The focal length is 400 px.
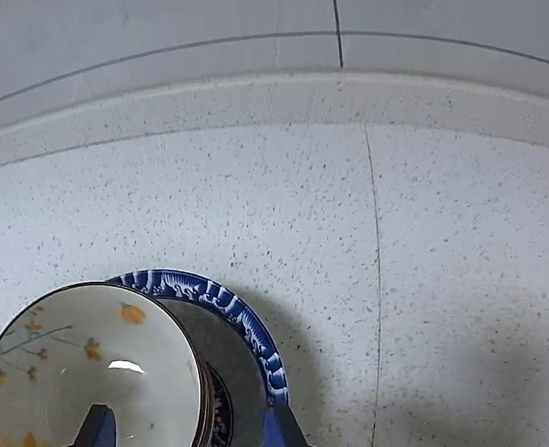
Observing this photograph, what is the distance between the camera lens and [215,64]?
1.131ft

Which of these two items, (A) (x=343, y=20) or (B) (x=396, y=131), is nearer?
(A) (x=343, y=20)

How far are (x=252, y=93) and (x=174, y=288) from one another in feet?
0.686

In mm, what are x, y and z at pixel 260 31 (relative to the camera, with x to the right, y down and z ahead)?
(-3, -166, 315)

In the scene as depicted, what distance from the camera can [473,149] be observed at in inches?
13.33

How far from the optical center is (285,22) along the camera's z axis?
1.003ft

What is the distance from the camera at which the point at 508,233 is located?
282 mm

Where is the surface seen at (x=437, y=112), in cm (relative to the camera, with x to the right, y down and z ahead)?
(15.3, -10.8, 33.9)

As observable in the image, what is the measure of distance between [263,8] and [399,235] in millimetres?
208

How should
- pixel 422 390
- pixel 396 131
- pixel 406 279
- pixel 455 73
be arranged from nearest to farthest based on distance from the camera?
1. pixel 422 390
2. pixel 406 279
3. pixel 455 73
4. pixel 396 131

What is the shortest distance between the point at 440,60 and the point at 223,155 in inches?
8.61

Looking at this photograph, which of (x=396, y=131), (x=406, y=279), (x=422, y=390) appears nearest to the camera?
(x=422, y=390)

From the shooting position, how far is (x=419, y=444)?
0.199 metres

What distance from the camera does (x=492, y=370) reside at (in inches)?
8.69

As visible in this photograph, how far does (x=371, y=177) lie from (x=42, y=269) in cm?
29.8

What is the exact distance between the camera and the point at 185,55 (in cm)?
33.9

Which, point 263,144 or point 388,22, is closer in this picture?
point 388,22

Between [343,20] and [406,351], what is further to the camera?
[343,20]

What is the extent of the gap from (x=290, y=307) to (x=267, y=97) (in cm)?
19.8

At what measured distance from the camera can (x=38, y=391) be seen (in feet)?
0.554

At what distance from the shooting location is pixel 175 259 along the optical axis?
296mm

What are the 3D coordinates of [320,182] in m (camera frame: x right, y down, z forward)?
(0.039, -0.035, 0.328)

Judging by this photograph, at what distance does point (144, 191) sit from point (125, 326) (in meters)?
0.183
